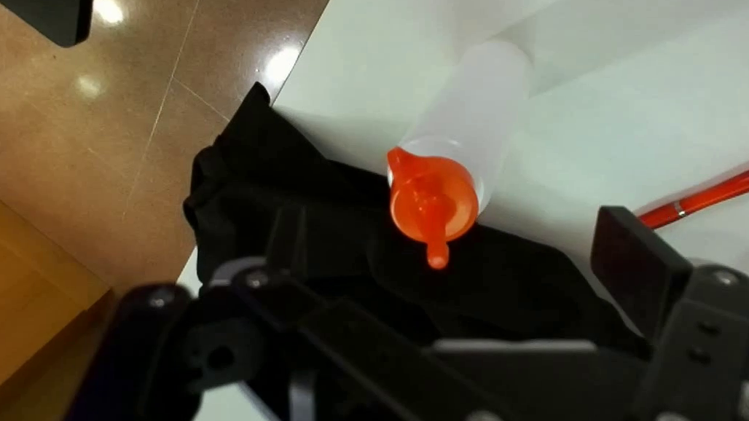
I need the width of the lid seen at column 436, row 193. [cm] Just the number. 4.2
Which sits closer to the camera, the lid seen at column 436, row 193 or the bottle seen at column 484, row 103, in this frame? lid
